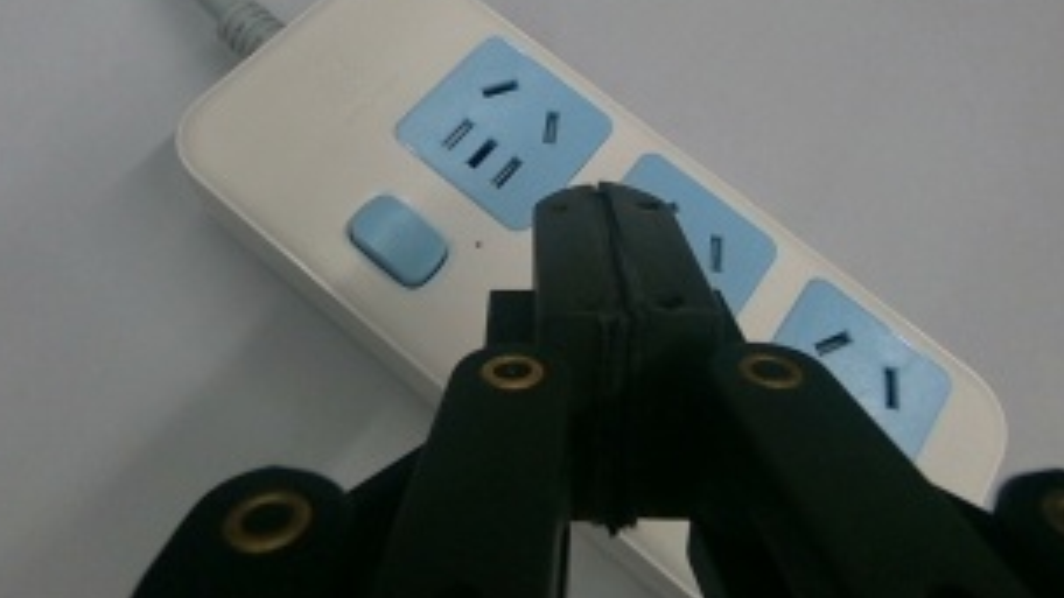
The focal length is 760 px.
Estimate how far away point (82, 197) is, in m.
0.168
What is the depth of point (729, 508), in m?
0.069
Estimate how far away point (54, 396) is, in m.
0.152
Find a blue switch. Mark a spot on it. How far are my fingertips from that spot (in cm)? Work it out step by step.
Where the fingertips would meet: pixel (590, 250), depth ≈ 11.4 cm
Blue switch: pixel (400, 243), depth ≈ 14.3 cm
Forward = object depth - fingertip depth = 14.3 - 11.4 = 2.9 cm
Right of the fingertips ≈ -3.3 cm
Down from the fingertips ≈ 0.1 cm
Distance = sqrt(forward^2 + right^2 + down^2) = sqrt(2.9^2 + (-3.3)^2 + 0.1^2) = 4.4 cm
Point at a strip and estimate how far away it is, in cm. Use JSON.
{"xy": [362, 110], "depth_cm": 15.4}
